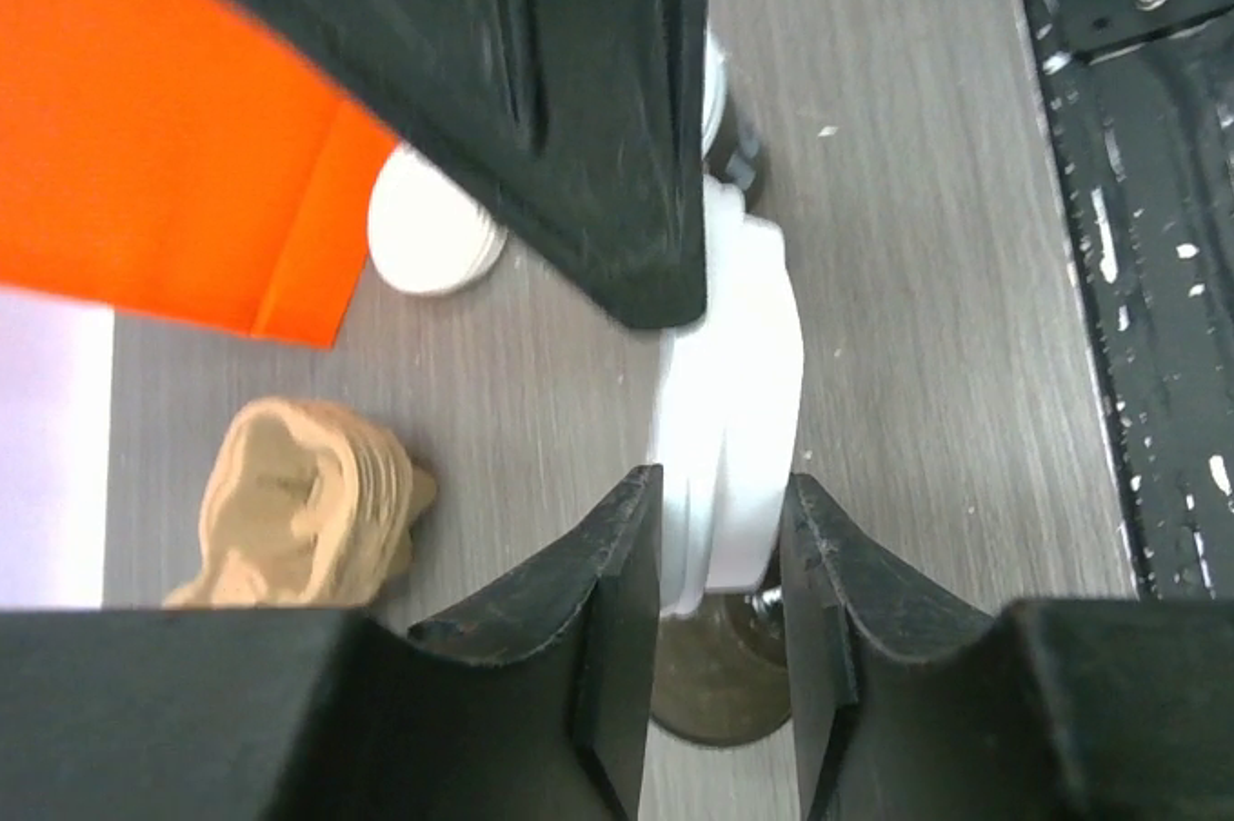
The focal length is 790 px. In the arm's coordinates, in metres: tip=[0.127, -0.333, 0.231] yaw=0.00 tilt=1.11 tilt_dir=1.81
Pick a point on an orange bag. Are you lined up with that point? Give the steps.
Orange bag: pixel (173, 157)
Where the gripper would land if it went straight down: (718, 483)
Error right in the picture ≈ -0.352 m
Error up in the picture ≈ 0.181 m
Picture right, in the arm's axes = (cos(yaw), sin(yaw)) = (cos(0.00), sin(0.00)) = (1.000, 0.000)
Picture up, in the arm's axes = (-sin(yaw), cos(yaw)) = (0.000, 1.000)
Move = error right * picture right + error up * picture up = -0.352 * (1.000, 0.000) + 0.181 * (0.000, 1.000) = (-0.352, 0.181) m
Goal = tip + move = (0.127, -0.333) + (-0.352, 0.181) = (-0.225, -0.152) m
Length of the move = sqrt((-0.352)^2 + 0.181^2) = 0.396 m
Lined up (within 0.02 m)? 0.396 >= 0.02, so no
